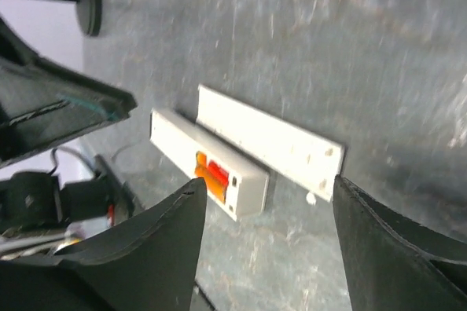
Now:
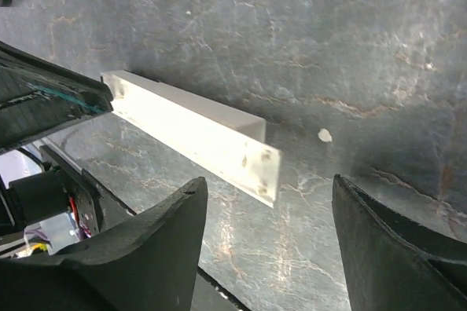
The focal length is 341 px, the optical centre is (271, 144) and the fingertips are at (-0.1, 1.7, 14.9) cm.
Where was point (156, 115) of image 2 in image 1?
[185, 152]
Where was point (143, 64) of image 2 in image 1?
[186, 107]
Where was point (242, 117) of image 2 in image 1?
[249, 170]
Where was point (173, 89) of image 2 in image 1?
[203, 133]
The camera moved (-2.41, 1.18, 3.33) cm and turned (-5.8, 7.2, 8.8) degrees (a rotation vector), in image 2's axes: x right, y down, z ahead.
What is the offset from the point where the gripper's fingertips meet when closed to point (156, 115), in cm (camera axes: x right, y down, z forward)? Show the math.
In image 1: (185, 152)
Lens distortion: small
Without the rotation = (185, 152) rotated by (5.8, -7.2, -8.8) degrees = (137, 134)
Parallax in x = 137 - 156 = -19 px
Pixels from centre = 137 - 271 = -134 px
Depth = (focal length * move right - pixels from centre * move ahead) / parallax = (341 * (-2.41) - (-134) * 3.33) / (-19) = (-821.81 - (-446.22)) / (-19) = -375.59 / (-19) = 19.8 cm
Right of the camera = (x - centre x) * depth / focal length = (156 - 271) * 19.8 / 341 = -6.7 cm
Down from the camera = (y - centre y) * depth / focal length = (115 - 144) * 19.8 / 341 = -1.7 cm
From the fingertips = (right, down, depth) - fingertips = (-6.7, -1.7, 19.8) - (-0.1, 1.7, 14.9) = (-6.6, -3.4, 4.9) cm
Between the fingers? no
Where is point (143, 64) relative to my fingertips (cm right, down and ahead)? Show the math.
In image 1: (186, 107)
Lens distortion: small
Without the rotation = (186, 107) rotated by (5.8, -7.2, -8.8) degrees = (129, 87)
Parallax in y = 87 - 64 = 23 px
Pixels from centre = 87 - 144 = -57 px
Depth = (focal length * move down - pixels from centre * move ahead) / parallax = (341 * 1.18 - (-57) * 3.33) / 23 = (402.38 - (-189.81)) / 23 = 592.19 / 23 = 25.7 cm
Right of the camera = (x - centre x) * depth / focal length = (143 - 271) * 25.7 / 341 = -9.6 cm
Down from the camera = (y - centre y) * depth / focal length = (64 - 144) * 25.7 / 341 = -6.0 cm
From the fingertips = (right, down, depth) - fingertips = (-9.6, -6.0, 25.7) - (-0.1, 1.7, 14.9) = (-9.5, -7.7, 10.8) cm
Between the fingers? no
